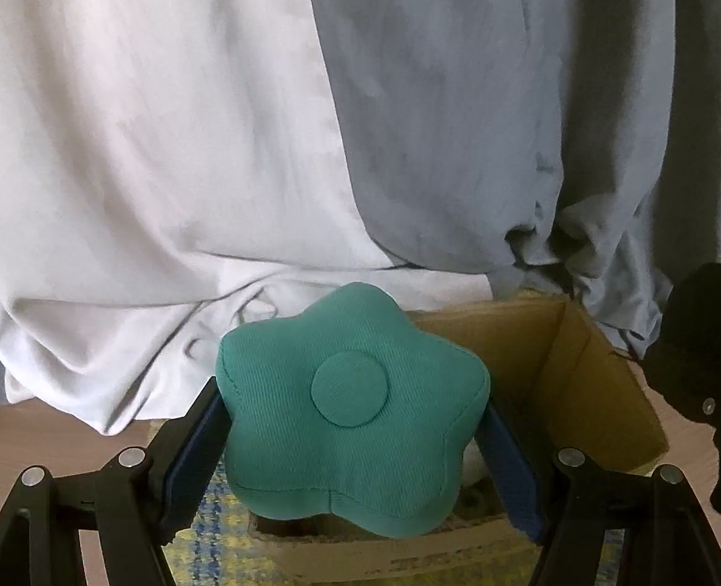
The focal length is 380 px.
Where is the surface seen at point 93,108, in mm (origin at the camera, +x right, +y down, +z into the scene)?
(-223, -153, 232)

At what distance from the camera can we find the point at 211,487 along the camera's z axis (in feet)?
0.97

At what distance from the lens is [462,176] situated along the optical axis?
325 mm

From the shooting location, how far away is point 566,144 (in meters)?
0.36

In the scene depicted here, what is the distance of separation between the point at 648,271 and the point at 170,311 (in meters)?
0.58

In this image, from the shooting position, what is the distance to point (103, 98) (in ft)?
0.76

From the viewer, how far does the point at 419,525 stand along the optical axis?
0.08 m

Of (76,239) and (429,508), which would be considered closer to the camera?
(429,508)

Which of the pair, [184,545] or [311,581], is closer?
[311,581]

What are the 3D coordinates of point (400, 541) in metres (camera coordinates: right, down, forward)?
(0.018, 0.108, 0.139)

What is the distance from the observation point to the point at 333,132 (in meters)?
0.35

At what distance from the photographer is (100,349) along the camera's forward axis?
12.39 inches

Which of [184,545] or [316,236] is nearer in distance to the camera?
[184,545]

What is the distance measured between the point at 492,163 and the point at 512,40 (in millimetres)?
112

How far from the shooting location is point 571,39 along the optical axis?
0.994ft

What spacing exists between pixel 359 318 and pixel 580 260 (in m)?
0.38

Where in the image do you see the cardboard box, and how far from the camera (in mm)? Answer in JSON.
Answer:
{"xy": [595, 394], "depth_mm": 228}

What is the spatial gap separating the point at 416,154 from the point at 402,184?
41 millimetres

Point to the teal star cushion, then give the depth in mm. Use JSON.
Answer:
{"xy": [352, 409], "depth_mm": 94}
